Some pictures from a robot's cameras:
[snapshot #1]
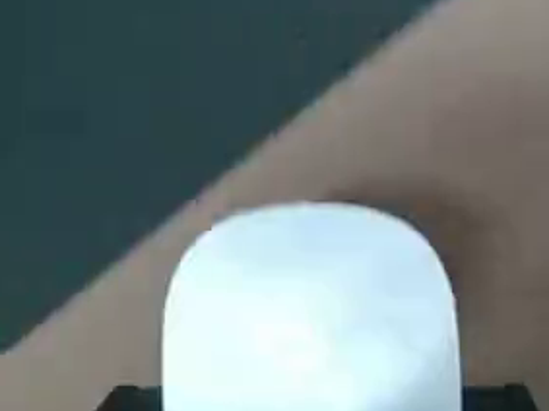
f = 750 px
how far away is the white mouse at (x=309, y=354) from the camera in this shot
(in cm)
That's 13.1 centimeters.
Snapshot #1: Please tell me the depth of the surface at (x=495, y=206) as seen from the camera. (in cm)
Depth: 18.2 centimeters.
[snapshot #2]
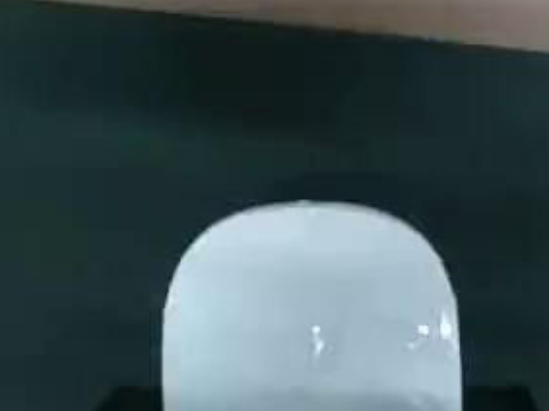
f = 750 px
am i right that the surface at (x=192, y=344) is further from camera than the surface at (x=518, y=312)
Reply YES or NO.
NO
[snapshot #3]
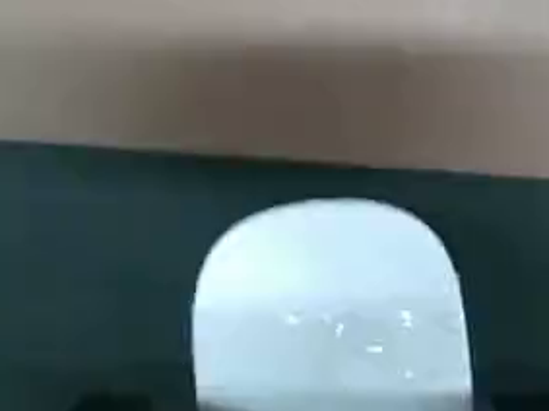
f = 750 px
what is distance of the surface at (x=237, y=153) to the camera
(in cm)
Somewhere near 17.4 centimeters.
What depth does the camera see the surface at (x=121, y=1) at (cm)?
Estimated at 17.0 centimeters.
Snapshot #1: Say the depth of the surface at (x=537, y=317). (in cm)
About 18.5 centimeters from the camera.
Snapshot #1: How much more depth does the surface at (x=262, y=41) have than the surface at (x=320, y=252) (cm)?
Something like 5.6 centimeters.
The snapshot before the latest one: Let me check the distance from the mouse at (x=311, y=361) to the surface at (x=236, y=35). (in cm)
I'd say 8.5 centimeters.
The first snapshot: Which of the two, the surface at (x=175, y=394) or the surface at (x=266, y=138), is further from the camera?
My answer is the surface at (x=266, y=138).
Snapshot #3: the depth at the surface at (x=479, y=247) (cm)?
I'd say 16.9 centimeters.
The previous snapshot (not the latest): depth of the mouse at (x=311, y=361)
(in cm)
About 13.3 centimeters.
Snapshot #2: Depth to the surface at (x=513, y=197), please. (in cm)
The surface at (x=513, y=197) sits about 18.4 centimeters away.
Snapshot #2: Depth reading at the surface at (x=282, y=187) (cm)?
19.1 centimeters, roughly.
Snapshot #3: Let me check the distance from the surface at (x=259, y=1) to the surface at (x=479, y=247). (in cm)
7.5 centimeters
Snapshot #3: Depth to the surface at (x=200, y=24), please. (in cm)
Estimated at 16.8 centimeters.
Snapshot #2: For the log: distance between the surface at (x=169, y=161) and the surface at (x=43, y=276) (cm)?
4.8 centimeters
